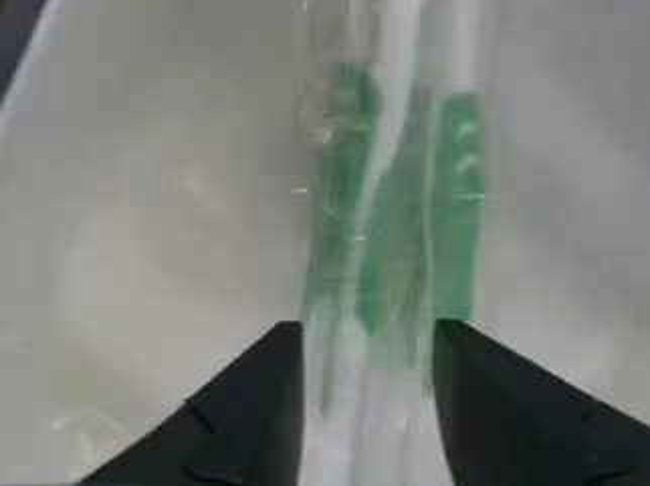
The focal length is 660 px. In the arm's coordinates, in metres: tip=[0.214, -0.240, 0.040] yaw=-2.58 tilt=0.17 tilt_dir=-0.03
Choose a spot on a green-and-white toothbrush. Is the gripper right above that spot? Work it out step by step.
Green-and-white toothbrush: pixel (380, 269)
Spot straight below the gripper: (391, 281)
Gap right in the picture: about -0.002 m
Gap up in the picture: about 0.002 m
Picture right, in the arm's axes = (cos(yaw), sin(yaw)) = (cos(-2.58), sin(-2.58)) = (-0.846, -0.533)
Picture up, in the arm's axes = (-sin(yaw), cos(yaw)) = (0.533, -0.846)
Move = gap right * picture right + gap up * picture up = -0.002 * (-0.846, -0.533) + 0.002 * (0.533, -0.846) = (0.003, -0.001) m
Target = tip + move = (0.214, -0.240) + (0.003, -0.001) = (0.217, -0.241) m
Length of the move = sqrt(0.003^2 + (-0.001)^2) = 0.003 m
Lined up (within 0.02 m)? 0.003 < 0.02, so yes
